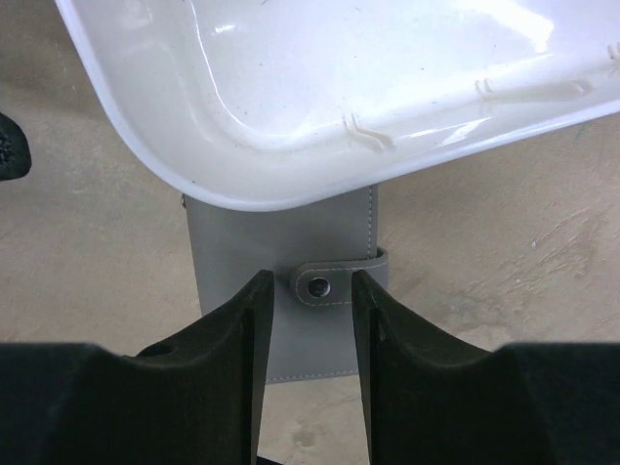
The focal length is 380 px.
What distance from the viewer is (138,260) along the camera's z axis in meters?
0.17

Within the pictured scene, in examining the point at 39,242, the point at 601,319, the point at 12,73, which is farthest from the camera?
the point at 601,319

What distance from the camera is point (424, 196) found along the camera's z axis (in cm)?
17.0

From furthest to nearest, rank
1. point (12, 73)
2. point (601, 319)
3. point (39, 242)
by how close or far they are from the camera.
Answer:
point (601, 319), point (39, 242), point (12, 73)

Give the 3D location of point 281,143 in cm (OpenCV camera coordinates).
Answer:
(-1.2, -3.7, 15.8)

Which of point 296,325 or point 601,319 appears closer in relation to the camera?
point 296,325

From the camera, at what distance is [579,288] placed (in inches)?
7.54

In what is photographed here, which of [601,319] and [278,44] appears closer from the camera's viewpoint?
[278,44]

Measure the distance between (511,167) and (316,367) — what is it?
0.13m

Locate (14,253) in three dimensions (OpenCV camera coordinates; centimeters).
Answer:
(-12.9, 0.9, 16.7)

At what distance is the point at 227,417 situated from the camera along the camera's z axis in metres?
0.07

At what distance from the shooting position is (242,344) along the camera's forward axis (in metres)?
0.09

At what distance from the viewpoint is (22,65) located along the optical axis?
0.470ft

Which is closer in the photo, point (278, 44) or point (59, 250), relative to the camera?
point (278, 44)

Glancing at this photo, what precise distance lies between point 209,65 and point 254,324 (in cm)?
10.2

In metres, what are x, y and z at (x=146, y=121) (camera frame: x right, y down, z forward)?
(-0.033, -0.023, 0.078)

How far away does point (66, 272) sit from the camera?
0.561 ft

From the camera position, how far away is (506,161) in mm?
167

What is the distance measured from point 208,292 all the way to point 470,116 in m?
0.13

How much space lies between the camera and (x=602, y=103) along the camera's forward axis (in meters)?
0.08

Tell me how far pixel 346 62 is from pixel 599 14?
102 mm

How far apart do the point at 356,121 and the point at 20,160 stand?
114mm

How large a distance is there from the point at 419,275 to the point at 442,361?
0.12 metres
